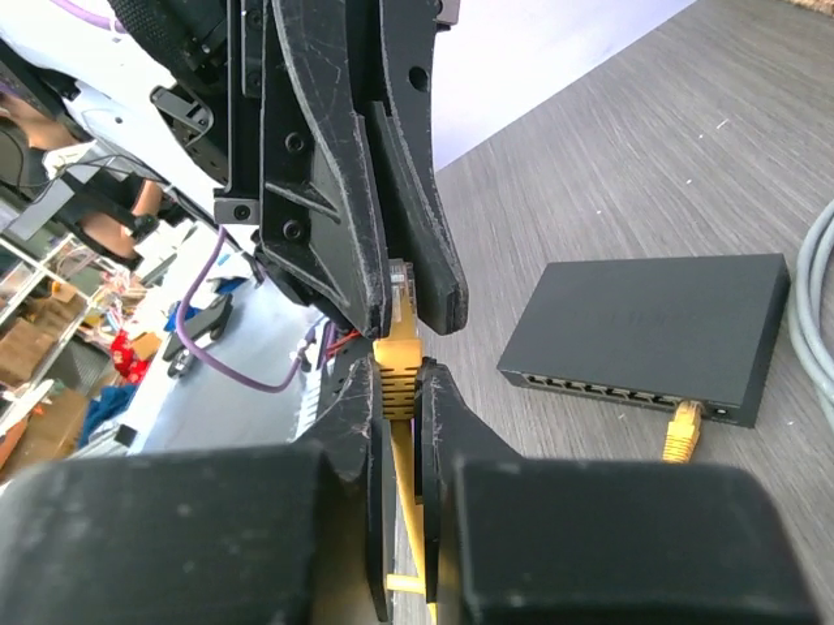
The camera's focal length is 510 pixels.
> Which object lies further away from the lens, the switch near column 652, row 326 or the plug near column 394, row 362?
switch
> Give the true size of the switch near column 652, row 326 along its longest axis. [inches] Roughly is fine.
6
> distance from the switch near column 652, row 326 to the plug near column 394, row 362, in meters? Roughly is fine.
0.23
